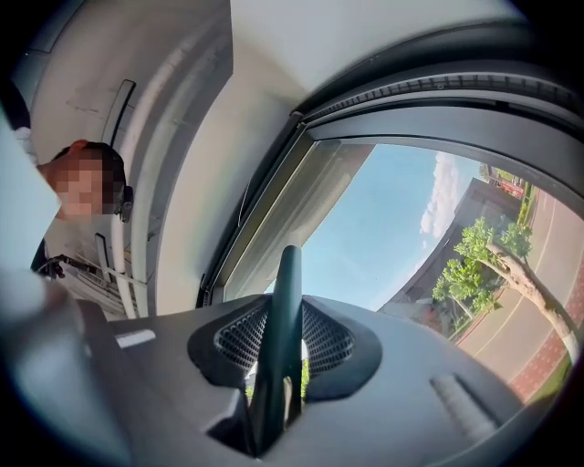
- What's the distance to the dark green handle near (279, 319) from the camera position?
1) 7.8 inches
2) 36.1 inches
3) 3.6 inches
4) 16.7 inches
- 3) 3.6 inches
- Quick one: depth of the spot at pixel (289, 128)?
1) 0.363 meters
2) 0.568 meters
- 1) 0.363 meters
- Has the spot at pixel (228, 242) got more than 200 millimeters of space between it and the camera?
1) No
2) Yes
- 2) Yes
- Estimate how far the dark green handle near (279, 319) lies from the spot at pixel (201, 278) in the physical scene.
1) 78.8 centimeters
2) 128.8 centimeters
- 1) 78.8 centimeters
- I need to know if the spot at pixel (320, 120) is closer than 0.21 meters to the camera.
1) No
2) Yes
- 1) No
